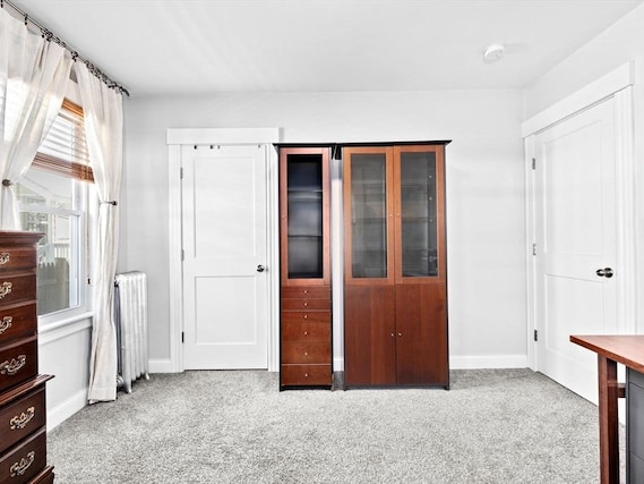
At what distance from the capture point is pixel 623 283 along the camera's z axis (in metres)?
2.53

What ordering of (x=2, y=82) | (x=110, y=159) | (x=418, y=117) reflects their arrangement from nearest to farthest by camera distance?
(x=2, y=82) → (x=110, y=159) → (x=418, y=117)

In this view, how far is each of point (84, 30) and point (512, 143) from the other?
356cm

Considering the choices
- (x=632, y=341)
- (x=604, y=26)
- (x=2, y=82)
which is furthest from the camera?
(x=604, y=26)

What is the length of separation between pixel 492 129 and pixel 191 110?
2852mm

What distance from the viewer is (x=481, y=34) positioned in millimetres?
2657

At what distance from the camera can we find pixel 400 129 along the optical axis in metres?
3.66

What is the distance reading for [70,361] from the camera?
2.74 meters

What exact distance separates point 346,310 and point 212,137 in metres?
2.01

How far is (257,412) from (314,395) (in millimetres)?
499

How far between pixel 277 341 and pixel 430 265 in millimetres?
1565

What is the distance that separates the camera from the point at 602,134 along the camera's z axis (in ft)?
8.89

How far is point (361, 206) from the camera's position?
10.5 ft

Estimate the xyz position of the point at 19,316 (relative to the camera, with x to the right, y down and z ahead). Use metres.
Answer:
(-1.25, 0.31, 1.58)

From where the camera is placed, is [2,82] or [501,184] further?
[501,184]

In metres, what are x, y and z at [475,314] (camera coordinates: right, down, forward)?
(1.45, 0.68, 3.67)

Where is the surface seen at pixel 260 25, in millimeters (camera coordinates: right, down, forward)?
(-395, -1396, 2483)

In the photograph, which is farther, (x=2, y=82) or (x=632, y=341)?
(x=2, y=82)

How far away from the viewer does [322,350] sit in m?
3.14

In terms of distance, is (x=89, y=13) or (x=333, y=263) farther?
(x=333, y=263)

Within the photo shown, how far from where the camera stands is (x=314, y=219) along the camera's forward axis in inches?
128

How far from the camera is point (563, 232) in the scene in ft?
10.3

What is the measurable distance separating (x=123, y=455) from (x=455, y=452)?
6.26 ft
